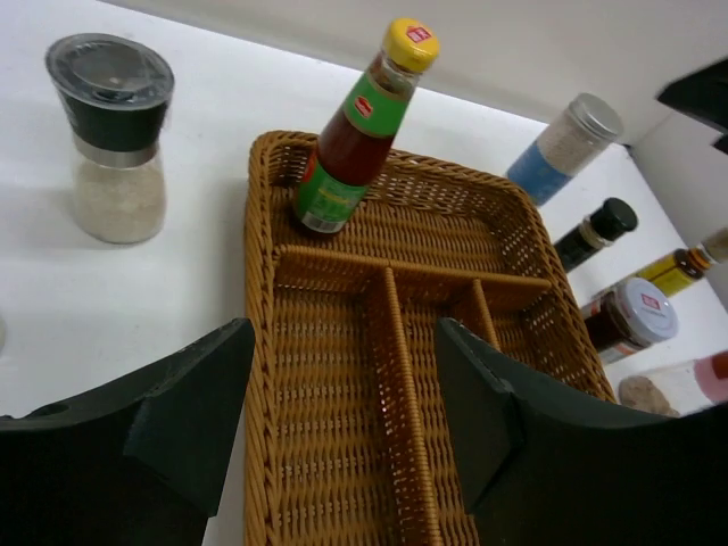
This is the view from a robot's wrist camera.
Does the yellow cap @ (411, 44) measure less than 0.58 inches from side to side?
no
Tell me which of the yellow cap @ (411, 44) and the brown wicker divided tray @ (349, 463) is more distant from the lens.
the brown wicker divided tray
